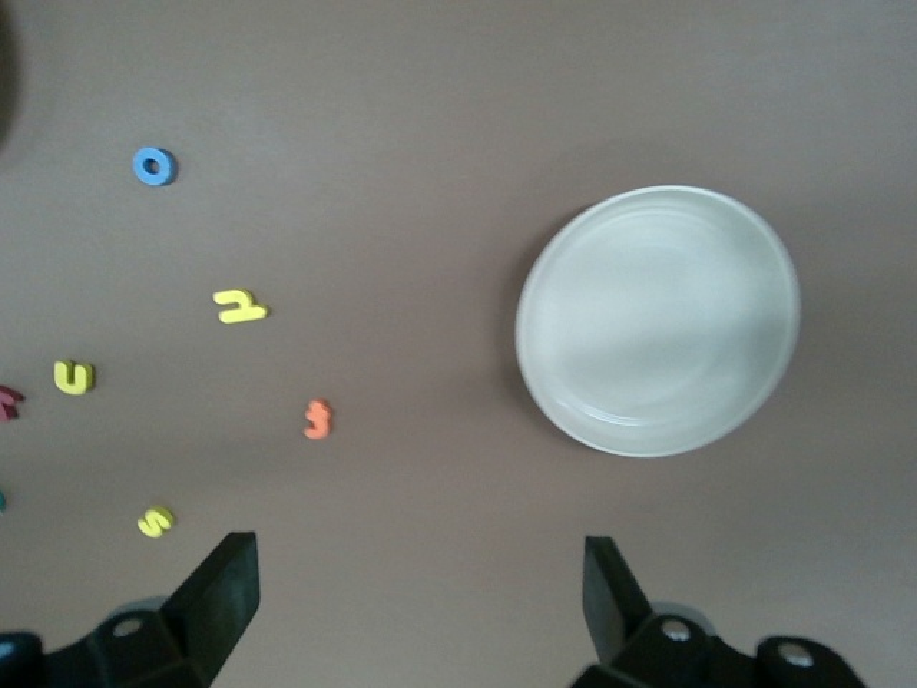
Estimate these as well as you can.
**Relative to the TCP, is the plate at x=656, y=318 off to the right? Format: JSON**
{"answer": true}

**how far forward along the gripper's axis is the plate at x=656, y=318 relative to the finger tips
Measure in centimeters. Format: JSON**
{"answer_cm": 25}

